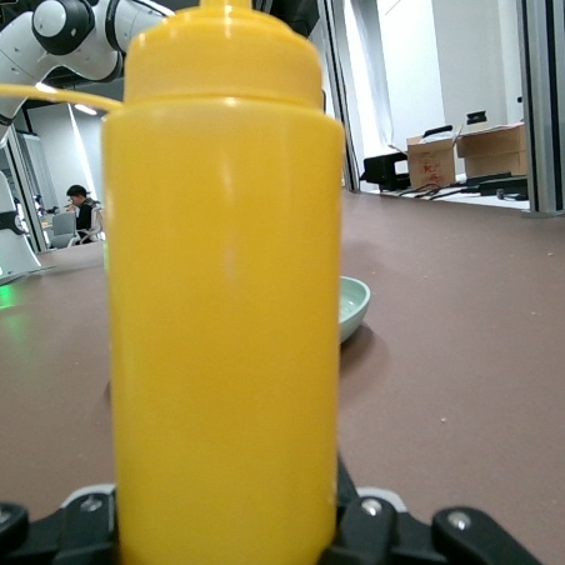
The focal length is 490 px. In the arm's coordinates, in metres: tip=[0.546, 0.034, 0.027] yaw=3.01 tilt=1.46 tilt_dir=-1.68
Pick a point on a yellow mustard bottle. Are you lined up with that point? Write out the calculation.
Yellow mustard bottle: at (224, 148)
Going straight down, the gripper lands at: (265, 540)
Gap right in the image ≈ 0.021 m (measured in the arm's xy plane; from this camera angle, the point appears left of the landing spot)
Gap up in the image ≈ -0.064 m (measured in the arm's xy plane; from this camera angle, the point appears above the landing spot)
Image right, in the arm's axes = (cos(yaw), sin(yaw)) = (cos(3.01), sin(3.01)) = (-0.991, 0.131)
Image up, in the arm's axes = (-sin(yaw), cos(yaw)) = (-0.131, -0.991)
Move = gap right × image right + gap up × image up = 0.021 × (-0.991, 0.131) + (-0.064) × (-0.131, -0.991) = (-0.012, 0.066) m
New position = tip + move = (0.546, 0.034) + (-0.012, 0.066) = (0.534, 0.100) m
Distance to move = √((-0.012)² + 0.066²) = 0.067 m
Lined up (within 0.02 m)? 0.067 ≥ 0.02, so no
